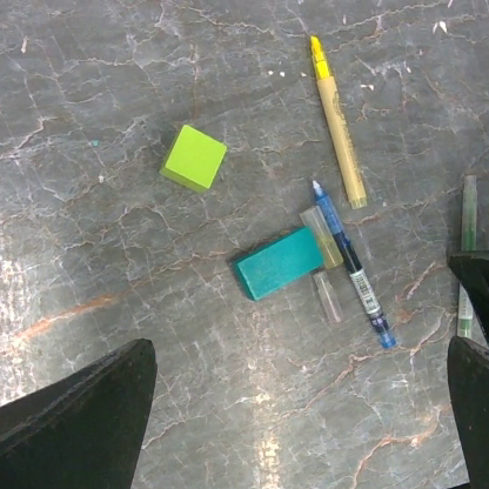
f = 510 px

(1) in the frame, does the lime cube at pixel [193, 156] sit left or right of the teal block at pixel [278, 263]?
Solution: left
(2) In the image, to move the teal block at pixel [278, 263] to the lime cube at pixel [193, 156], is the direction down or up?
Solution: up
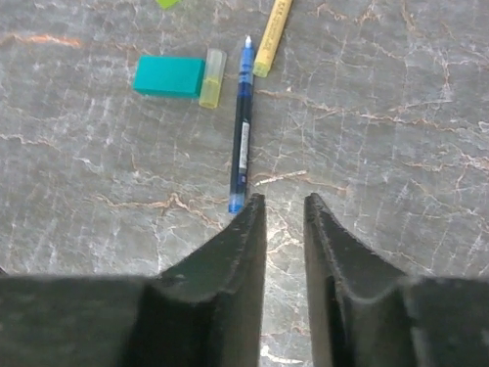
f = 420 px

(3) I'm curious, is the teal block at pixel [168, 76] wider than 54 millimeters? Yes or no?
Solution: no
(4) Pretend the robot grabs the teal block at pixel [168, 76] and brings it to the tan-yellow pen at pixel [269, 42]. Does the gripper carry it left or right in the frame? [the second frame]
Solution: right
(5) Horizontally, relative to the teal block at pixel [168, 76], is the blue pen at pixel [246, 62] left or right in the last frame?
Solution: right
